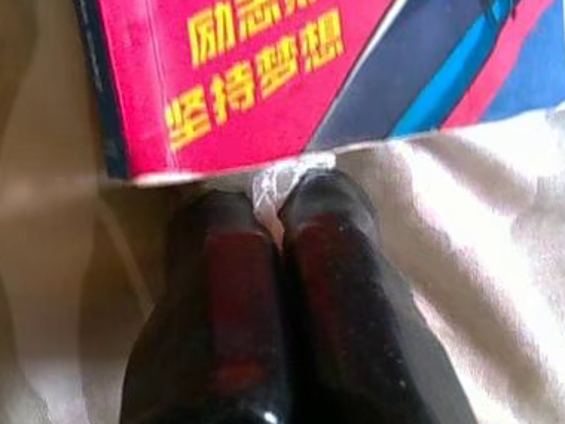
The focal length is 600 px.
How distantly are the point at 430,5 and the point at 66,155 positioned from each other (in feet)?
0.181

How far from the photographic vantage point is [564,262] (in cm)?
12.3

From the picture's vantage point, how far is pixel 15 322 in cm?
9.3

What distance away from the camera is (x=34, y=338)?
0.094m

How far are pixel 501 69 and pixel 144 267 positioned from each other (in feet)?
0.204

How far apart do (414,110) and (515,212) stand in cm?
4.2

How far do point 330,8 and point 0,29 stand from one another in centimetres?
4.3

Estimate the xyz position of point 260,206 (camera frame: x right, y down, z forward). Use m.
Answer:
(-0.003, -0.001, 0.091)

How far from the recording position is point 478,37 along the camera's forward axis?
91mm

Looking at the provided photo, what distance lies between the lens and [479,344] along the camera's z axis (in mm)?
118

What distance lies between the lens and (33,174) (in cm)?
8.5

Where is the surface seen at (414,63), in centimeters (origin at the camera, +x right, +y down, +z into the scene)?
(1.8, -2.0, 8.7)

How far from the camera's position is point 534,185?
4.62 inches

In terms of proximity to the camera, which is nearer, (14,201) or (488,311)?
(14,201)

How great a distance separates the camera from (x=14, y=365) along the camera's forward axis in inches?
3.70

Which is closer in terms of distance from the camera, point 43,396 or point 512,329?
point 43,396

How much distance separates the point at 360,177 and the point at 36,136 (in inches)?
2.03

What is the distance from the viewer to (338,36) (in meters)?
0.079

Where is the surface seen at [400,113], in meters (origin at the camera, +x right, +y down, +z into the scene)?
(0.016, -0.013, 0.086)

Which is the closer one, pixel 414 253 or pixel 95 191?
pixel 95 191
